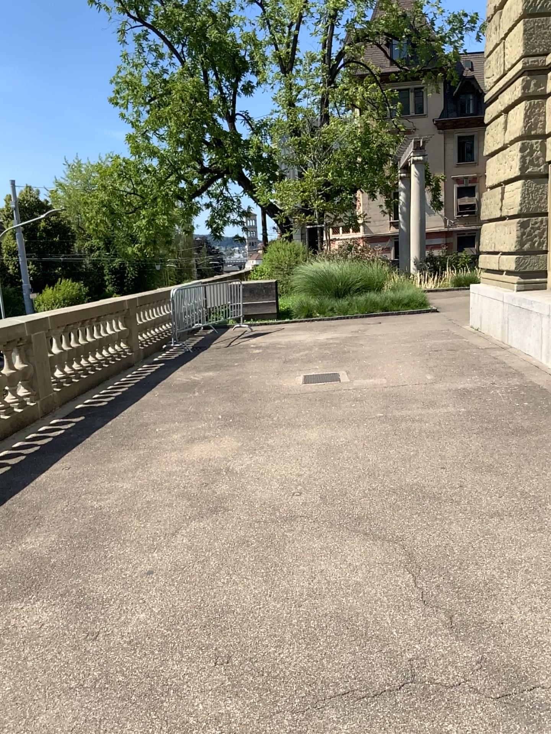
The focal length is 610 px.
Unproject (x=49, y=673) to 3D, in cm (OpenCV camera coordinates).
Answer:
(-88, 123, 238)

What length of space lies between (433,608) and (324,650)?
0.53m

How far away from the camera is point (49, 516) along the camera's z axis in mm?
3920

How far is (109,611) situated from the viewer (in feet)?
9.19

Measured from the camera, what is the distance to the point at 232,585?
9.55 feet

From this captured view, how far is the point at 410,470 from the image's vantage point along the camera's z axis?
13.5 ft

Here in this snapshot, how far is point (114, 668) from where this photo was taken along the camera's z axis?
2395 mm

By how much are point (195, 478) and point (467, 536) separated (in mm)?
1961

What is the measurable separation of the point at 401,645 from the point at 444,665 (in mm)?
184

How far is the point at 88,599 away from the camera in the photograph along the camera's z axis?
2.91 m

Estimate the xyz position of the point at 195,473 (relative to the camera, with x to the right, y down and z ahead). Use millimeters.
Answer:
(-575, 830, 4453)

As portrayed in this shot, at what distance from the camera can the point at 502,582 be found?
2.71 metres

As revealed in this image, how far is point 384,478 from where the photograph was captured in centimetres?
402

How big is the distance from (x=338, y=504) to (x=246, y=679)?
156cm

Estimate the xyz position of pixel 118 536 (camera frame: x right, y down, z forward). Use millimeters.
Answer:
(-904, 1024, 3537)

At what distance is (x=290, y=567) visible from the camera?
3.02 m
